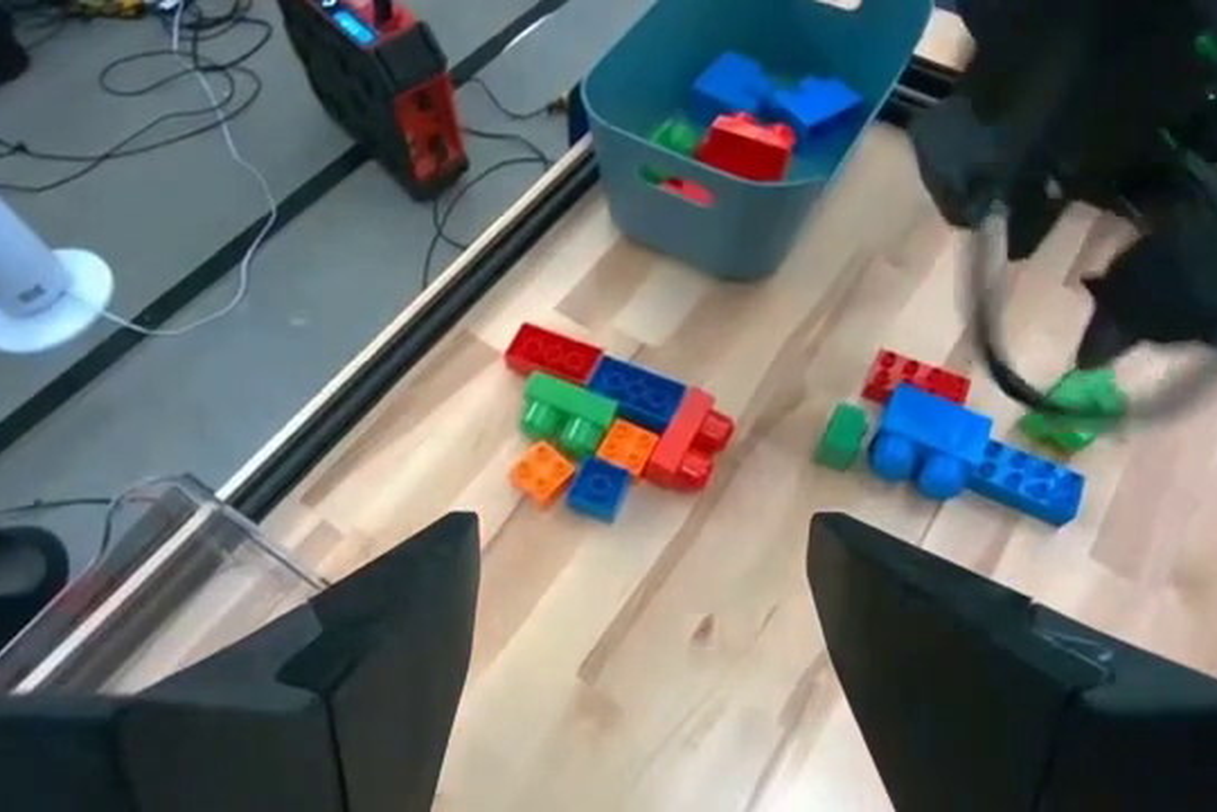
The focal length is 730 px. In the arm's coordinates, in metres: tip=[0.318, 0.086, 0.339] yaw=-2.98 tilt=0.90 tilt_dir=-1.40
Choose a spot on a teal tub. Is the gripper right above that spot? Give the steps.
Teal tub: pixel (758, 215)
Spot straight below the gripper: (612, 777)
Offset right in the picture ~ 0.105 m
Offset up in the picture ~ 0.331 m
Picture right, in the arm's axes = (cos(yaw), sin(yaw)) = (cos(-2.98), sin(-2.98)) = (-0.987, -0.161)
Picture up, in the arm's axes = (-sin(yaw), cos(yaw)) = (0.161, -0.987)
Move = offset right * picture right + offset up * picture up = 0.105 * (-0.987, -0.161) + 0.331 * (0.161, -0.987) = (-0.050, -0.344) m
Target = tip + move = (0.318, 0.086) + (-0.050, -0.344) = (0.268, -0.258) m
Length of the move = sqrt((-0.050)**2 + (-0.344)**2) = 0.348 m
Lined up (within 0.02 m)? 0.348 >= 0.02, so no
